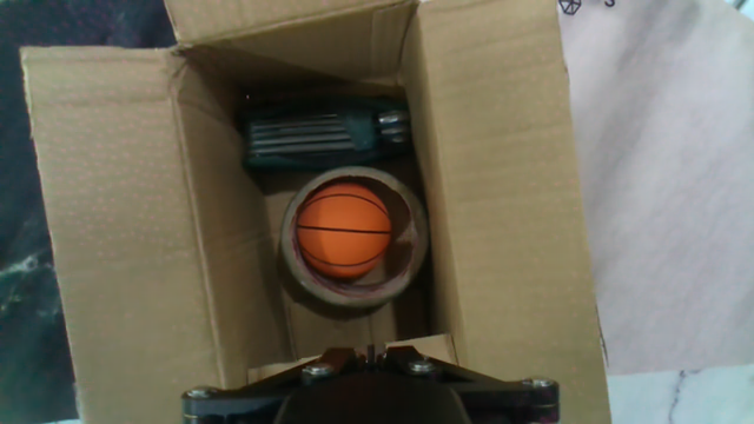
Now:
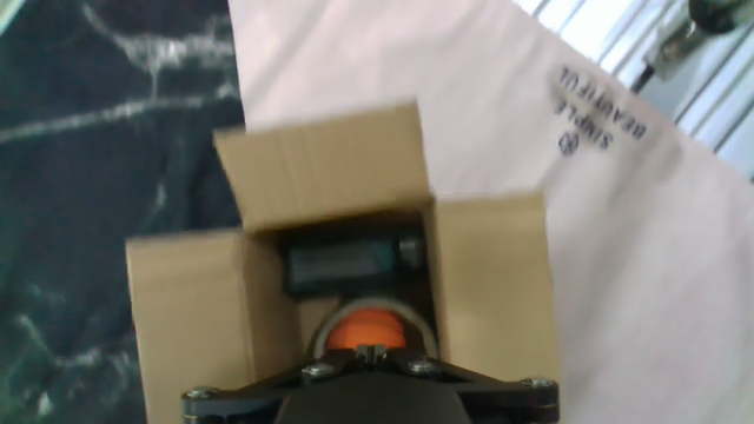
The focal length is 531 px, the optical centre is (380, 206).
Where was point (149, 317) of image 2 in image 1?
[53, 139]
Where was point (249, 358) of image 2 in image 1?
[189, 203]
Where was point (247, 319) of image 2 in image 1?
[186, 156]
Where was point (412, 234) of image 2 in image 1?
[395, 108]
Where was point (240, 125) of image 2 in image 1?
out of view
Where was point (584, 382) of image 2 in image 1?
[595, 276]
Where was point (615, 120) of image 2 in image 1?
out of view
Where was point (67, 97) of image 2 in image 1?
out of view
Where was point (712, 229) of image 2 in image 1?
[734, 96]
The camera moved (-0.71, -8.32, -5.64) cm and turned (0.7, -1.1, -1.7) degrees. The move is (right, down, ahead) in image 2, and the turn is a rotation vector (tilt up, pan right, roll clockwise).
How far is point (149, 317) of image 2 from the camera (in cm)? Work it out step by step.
In image 1: (53, 139)
Lens distortion: small
Without the rotation = (53, 139) rotated by (-0.7, 1.1, 1.7) degrees = (69, 137)
Parallax in y = 137 - 317 = -180 px
Pixels from centre = 137 - 206 = -69 px
Depth = (focal length · move down - pixels from centre · move ahead) / parallax = (531 · (-8.32) - (-69) · (-5.64)) / (-180) = (-4417.92 - 389.16) / (-180) = -4807.08 / (-180) = 26.7 cm
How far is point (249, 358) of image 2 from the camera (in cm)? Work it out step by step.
In image 1: (189, 203)
Lens distortion: small
Without the rotation = (189, 203) rotated by (-0.7, 1.1, 1.7) degrees = (201, 204)
Parallax in y = 204 - 358 = -154 px
Pixels from centre = 204 - 206 = -2 px
Depth = (focal length · move down - pixels from centre · move ahead) / parallax = (531 · (-8.32) - (-2) · (-5.64)) / (-154) = (-4417.92 - 11.28) / (-154) = -4429.2 / (-154) = 28.8 cm
